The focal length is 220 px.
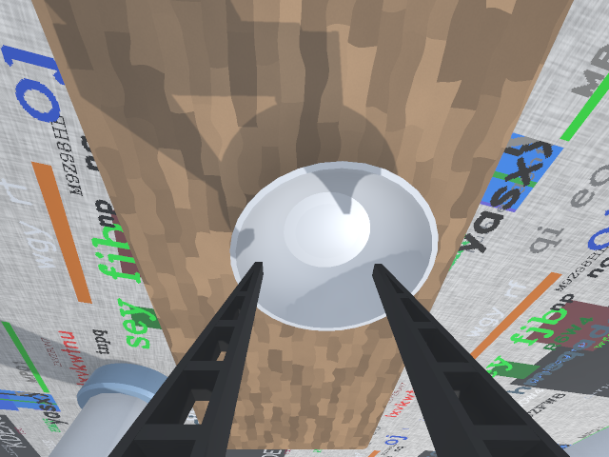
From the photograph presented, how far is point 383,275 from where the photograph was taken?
0.364 feet

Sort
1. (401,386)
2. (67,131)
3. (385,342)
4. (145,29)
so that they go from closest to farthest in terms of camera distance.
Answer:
(145,29) < (67,131) < (385,342) < (401,386)

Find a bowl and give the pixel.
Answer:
(333,243)

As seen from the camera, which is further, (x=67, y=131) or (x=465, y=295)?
(x=465, y=295)

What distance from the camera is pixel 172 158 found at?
0.132m

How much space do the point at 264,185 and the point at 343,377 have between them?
231 mm

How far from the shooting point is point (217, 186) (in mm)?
141

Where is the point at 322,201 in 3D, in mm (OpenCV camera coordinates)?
(11, -17, 142)

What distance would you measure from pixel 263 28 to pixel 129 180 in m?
0.114

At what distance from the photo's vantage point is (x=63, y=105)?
0.393 ft

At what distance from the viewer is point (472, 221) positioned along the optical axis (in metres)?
0.157

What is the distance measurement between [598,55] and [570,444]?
55.9cm

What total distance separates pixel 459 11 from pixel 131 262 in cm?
24.6

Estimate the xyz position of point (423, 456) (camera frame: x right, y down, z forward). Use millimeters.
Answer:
(197, 376, 371)

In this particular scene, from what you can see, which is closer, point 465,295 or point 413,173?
point 413,173

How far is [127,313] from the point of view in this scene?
0.198 meters

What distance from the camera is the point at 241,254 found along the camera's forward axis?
126 mm

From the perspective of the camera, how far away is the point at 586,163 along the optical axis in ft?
0.454
